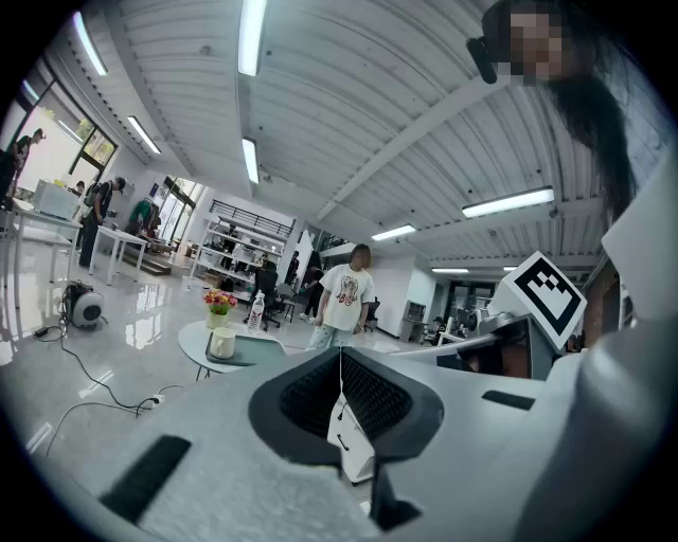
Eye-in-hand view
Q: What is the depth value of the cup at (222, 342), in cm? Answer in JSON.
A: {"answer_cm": 45}
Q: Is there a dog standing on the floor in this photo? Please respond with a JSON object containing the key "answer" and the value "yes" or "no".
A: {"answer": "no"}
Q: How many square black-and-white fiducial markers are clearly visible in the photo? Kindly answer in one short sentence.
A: There is one black-and-white fiducial marker clearly visible.
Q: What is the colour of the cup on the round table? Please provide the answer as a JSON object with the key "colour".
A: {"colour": "white"}
